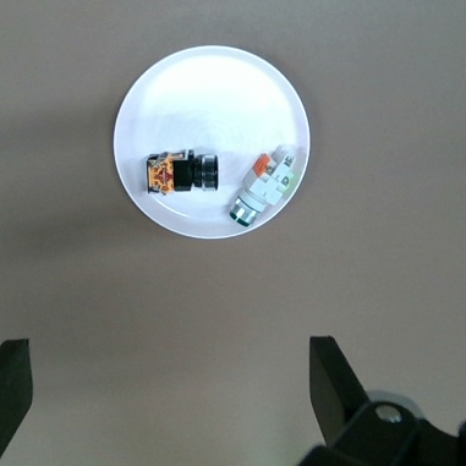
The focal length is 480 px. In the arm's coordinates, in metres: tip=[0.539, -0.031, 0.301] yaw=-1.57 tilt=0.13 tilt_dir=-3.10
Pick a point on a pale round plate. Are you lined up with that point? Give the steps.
Pale round plate: at (210, 99)
Where the gripper would land: (184, 165)
Gap right in the image: about 0.025 m
Gap up in the image: about 0.057 m
Image right, in the arm's axes = (cos(yaw), sin(yaw)) = (cos(-1.57), sin(-1.57)) = (0.001, -1.000)
Image up, in the arm's axes = (-sin(yaw), cos(yaw)) = (1.000, 0.001)
Move = gap right * image right + gap up * image up = 0.025 * (0.001, -1.000) + 0.057 * (1.000, 0.001) = (0.057, -0.025) m
Goal = tip + move = (0.539, -0.031) + (0.057, -0.025) = (0.596, -0.056) m
Length of the move = sqrt(0.057^2 + (-0.025)^2) = 0.062 m
Lined up (within 0.02 m)? 0.062 >= 0.02, so no
